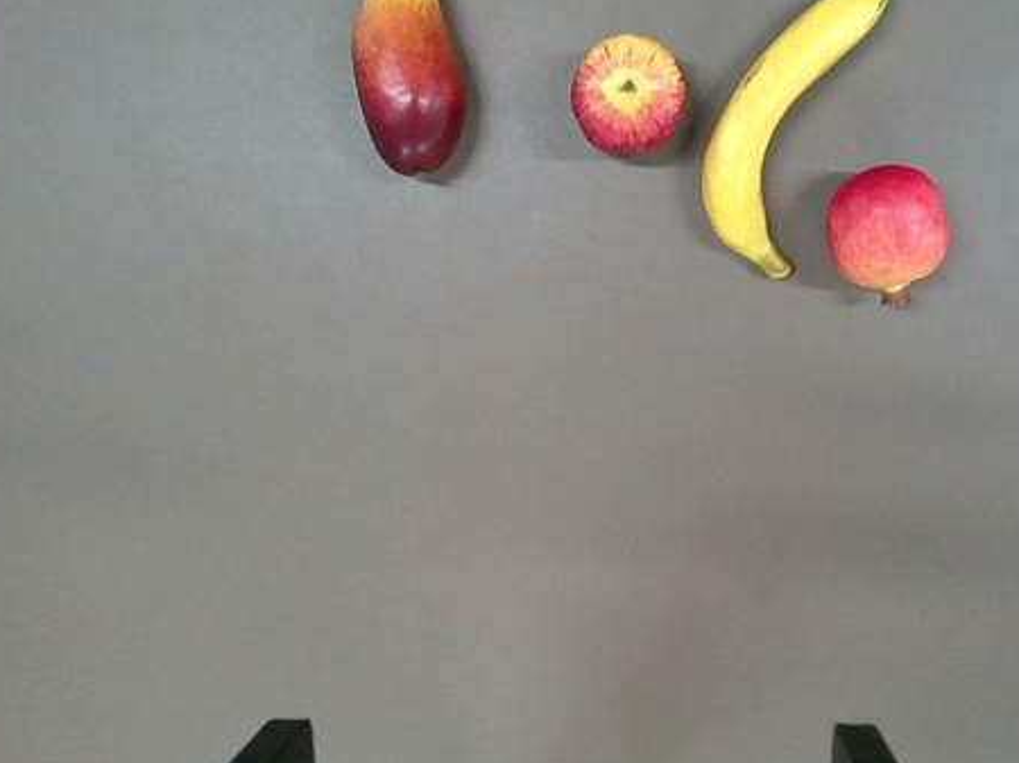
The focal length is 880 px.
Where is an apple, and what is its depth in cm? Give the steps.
Pixel: (628, 89)
Edges: (629, 35), (629, 155)
Size in pixels = 155 − 35 = 120 px
True size ≈ 6.9 cm
Depth = focal length × true size ÷ size in pixels = 880 × 6.9 ÷ 120 = 50.6 cm
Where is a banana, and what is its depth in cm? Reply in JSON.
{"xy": [843, 14], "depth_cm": 53.8}
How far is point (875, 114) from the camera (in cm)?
58.2
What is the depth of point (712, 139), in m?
0.560
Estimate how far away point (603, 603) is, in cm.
67.0
